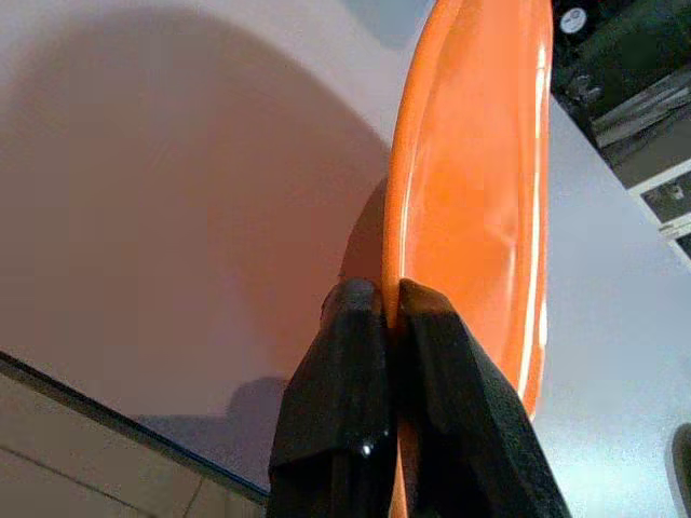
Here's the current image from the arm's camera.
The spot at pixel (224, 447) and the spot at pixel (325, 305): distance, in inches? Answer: 2.7 inches
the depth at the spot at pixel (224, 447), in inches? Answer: 5.0 inches
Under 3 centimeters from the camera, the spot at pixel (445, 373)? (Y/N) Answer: N
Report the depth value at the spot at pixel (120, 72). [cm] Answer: 16.1 centimeters
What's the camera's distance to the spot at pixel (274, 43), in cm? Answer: 23.0 centimeters
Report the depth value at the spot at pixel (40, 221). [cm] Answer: 12.3 centimeters
